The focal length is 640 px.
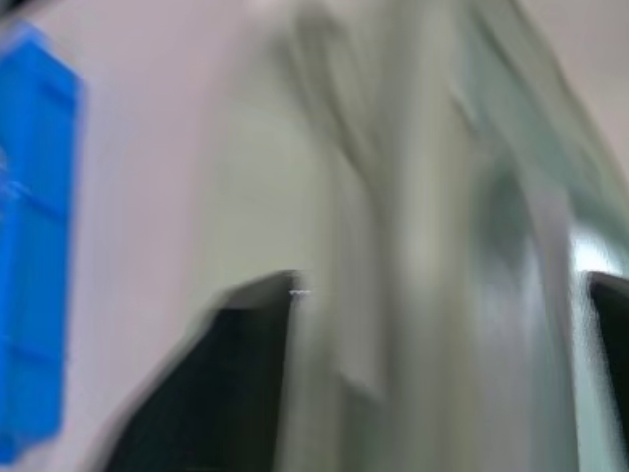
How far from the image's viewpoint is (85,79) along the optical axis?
581 mm

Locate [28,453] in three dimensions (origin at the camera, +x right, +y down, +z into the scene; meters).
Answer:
(-0.186, 0.143, 0.432)

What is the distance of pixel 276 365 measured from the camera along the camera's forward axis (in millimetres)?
87

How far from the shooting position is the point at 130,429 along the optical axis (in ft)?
0.240

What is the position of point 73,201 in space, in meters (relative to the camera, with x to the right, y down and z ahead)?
(-0.182, -0.026, 0.507)

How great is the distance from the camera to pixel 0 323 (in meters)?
0.403

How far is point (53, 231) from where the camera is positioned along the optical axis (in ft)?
1.558

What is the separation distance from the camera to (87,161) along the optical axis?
526 millimetres

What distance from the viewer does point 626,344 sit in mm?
82

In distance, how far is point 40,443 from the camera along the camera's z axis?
0.429 metres

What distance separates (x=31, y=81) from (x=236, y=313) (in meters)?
0.509

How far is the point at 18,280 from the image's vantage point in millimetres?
428

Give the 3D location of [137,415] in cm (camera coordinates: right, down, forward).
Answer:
(-2.0, 2.0, 7.4)
